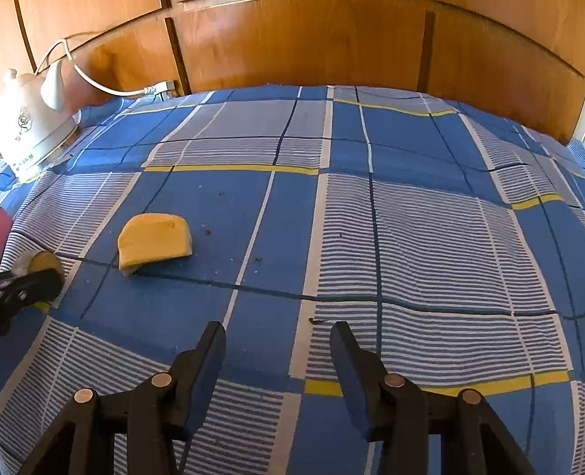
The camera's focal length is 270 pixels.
Find the distance between pixel column 184, row 216 and the camera. [cm] A rough figure will do. Number only. 19
What is the depth value of pixel column 439, row 355 in cm? A rough figure will do. Number only. 11
How far is it from pixel column 158, row 290 over to pixel column 280, row 348 in cm? A rough figure will do. Number only. 8
From this vantage point, how far off is pixel column 158, row 290 in cm? A rough figure will do. Number only. 15
Is the distance from the camera to pixel column 159, row 191 smaller than the distance from the camera to pixel column 67, row 265? no
closest to cam between pixel column 280, row 348 and pixel column 402, row 87? pixel column 280, row 348
